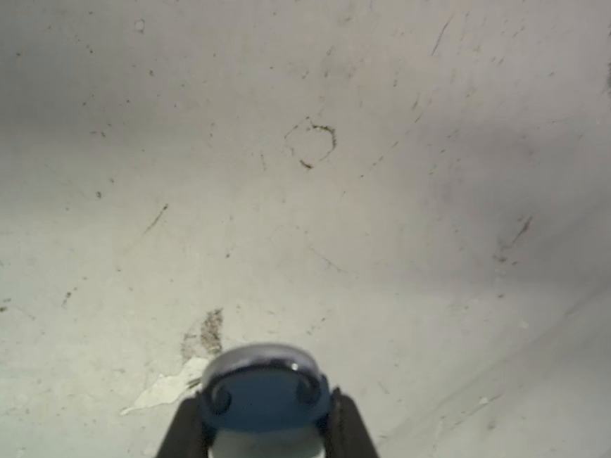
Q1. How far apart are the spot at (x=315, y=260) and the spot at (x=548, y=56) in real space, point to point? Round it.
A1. 7in

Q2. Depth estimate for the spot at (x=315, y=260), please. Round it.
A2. 9in

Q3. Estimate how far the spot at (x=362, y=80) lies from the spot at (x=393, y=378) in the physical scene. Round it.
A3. 5in

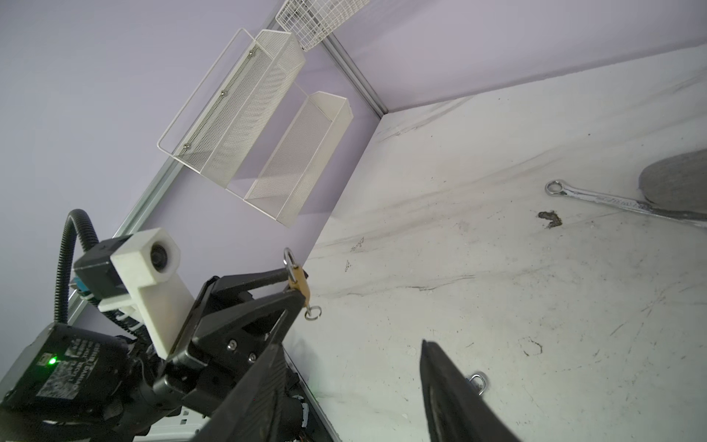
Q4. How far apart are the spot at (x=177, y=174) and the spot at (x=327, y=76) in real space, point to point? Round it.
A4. 19in

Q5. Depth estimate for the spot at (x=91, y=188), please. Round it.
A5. 19in

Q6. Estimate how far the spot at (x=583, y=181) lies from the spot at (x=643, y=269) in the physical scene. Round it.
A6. 5in

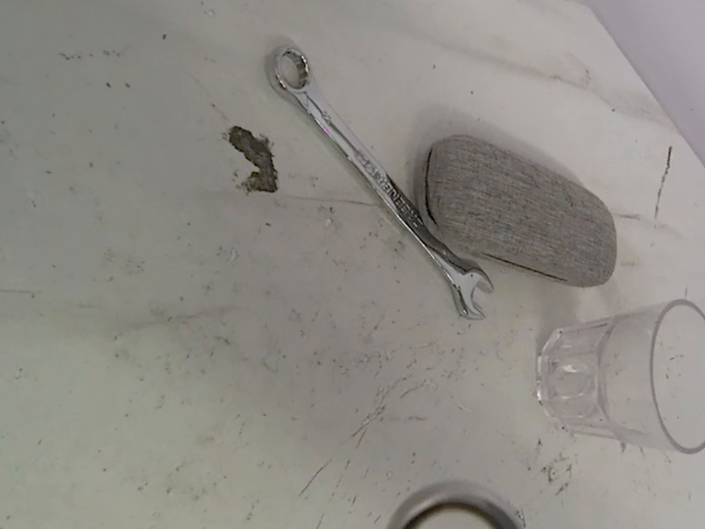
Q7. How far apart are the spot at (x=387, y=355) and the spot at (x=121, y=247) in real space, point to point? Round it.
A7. 5in

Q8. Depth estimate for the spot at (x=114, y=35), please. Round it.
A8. 12in

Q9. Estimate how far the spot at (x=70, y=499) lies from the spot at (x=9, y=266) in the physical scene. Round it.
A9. 3in

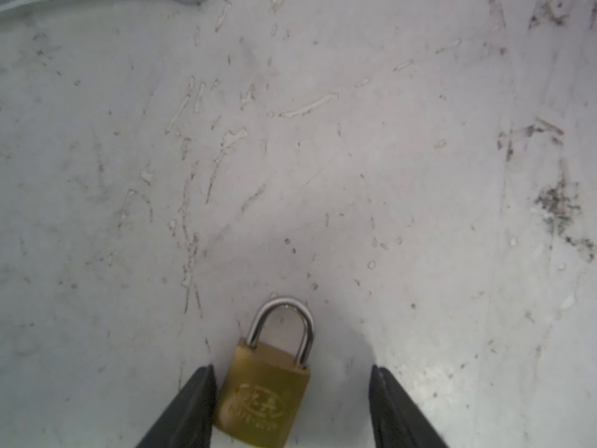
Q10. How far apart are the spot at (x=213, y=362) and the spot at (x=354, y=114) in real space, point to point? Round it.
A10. 4in

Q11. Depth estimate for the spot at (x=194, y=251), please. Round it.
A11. 4in

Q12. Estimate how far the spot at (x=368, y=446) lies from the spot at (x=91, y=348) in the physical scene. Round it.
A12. 4in

